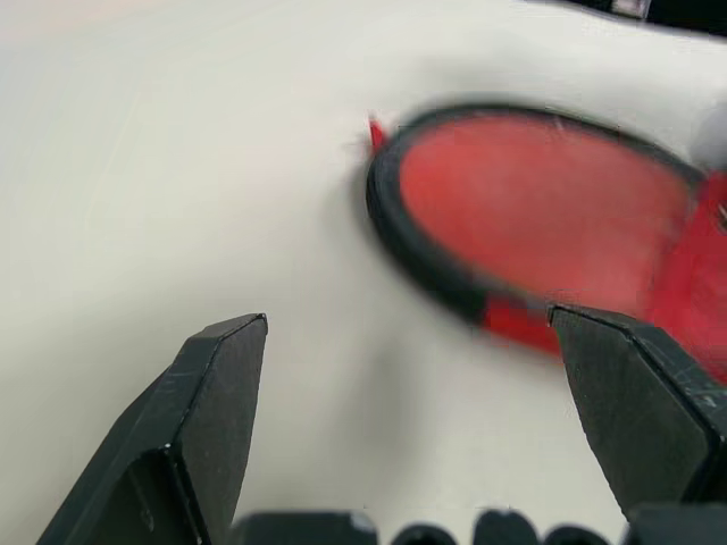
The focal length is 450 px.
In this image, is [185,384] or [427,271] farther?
[427,271]

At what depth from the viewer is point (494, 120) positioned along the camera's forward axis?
0.906 ft

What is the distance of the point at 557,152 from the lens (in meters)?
0.262

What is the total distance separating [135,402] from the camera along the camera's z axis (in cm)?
6.5

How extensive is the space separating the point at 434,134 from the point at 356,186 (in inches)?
2.21

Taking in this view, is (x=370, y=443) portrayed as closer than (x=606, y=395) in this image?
No

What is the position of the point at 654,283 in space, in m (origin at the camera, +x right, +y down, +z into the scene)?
(0.123, 0.004, 0.187)

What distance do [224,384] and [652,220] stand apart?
0.230 m

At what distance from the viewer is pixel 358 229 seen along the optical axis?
0.725 ft

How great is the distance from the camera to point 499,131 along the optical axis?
0.883 feet

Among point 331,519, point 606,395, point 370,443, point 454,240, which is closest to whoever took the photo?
point 331,519

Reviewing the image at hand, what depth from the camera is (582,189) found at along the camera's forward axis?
239 mm

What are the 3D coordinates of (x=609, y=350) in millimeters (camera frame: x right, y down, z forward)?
(44, 14, 80)

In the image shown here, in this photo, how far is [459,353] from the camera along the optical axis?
6.60 inches

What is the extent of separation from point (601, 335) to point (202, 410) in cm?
7.1

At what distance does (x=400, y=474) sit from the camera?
13.2cm

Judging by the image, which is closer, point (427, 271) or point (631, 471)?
point (631, 471)

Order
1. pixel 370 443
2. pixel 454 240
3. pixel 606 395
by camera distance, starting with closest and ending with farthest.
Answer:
pixel 606 395 → pixel 370 443 → pixel 454 240

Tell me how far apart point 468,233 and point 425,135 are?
8.5cm

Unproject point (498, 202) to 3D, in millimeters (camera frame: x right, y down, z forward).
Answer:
(66, -35, 219)

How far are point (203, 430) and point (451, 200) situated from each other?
17.3 centimetres

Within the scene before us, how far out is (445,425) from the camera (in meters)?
0.144
